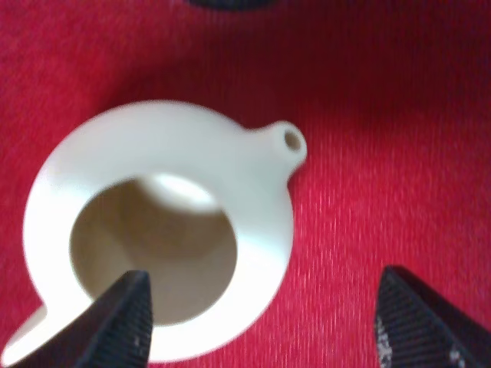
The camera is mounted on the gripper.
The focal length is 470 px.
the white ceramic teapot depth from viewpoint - 0.19 metres
